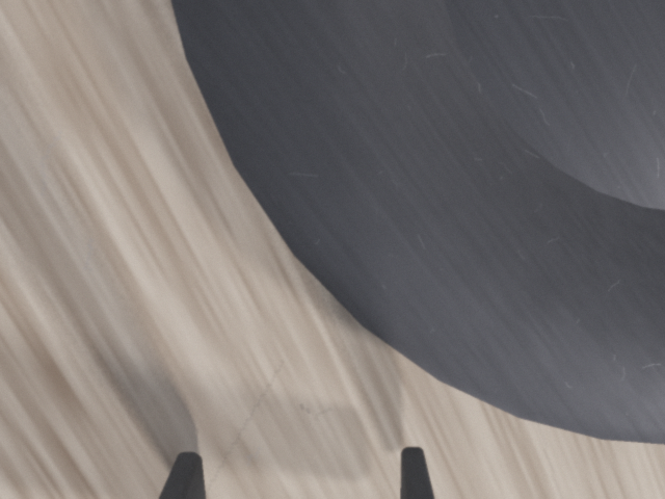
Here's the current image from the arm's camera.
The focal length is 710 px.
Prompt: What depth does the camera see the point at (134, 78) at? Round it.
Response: 12 cm

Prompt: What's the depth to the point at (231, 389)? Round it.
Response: 13 cm

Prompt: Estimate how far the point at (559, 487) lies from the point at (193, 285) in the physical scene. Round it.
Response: 8 cm

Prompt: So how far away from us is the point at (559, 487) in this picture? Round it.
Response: 14 cm

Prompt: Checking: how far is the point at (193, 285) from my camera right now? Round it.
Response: 13 cm

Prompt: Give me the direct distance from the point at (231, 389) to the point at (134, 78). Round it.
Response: 6 cm

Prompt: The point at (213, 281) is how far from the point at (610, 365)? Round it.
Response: 7 cm

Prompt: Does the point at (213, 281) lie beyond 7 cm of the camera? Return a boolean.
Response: true

